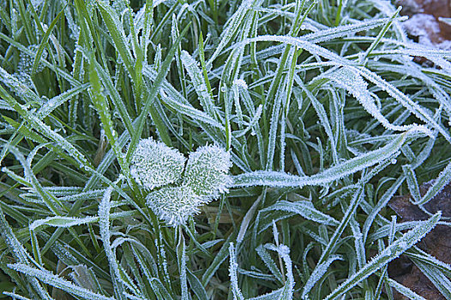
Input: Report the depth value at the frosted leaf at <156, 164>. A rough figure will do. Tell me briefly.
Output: 20 centimeters or so.
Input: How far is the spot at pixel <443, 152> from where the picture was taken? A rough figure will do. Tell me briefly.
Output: Looks like 26 centimeters.
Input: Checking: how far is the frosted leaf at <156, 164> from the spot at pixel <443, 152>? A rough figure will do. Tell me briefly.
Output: Roughly 12 centimeters in a straight line.
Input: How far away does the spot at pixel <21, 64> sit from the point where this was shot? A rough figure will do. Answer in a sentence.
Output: The spot at pixel <21, 64> sits about 25 centimeters away.
